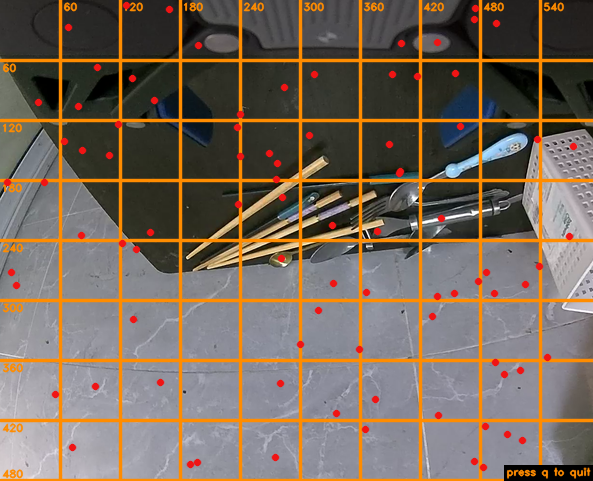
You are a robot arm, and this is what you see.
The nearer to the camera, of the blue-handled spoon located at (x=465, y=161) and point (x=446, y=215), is the blue-handled spoon located at (x=465, y=161).
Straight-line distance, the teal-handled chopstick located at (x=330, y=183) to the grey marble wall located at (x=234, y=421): 10.4 in.
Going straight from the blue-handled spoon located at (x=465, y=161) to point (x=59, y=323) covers 22.6 in.
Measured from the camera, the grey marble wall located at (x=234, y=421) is 13.4 in away.
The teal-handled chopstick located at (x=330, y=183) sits 12.7 in from the camera.
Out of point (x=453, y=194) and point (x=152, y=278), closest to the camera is point (x=453, y=194).
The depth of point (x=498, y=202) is 12.9 in.
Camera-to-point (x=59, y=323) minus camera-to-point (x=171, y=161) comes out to 5.8 in.
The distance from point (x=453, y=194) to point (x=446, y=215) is 0.9 in.
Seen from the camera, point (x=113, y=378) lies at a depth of 15.2 in.
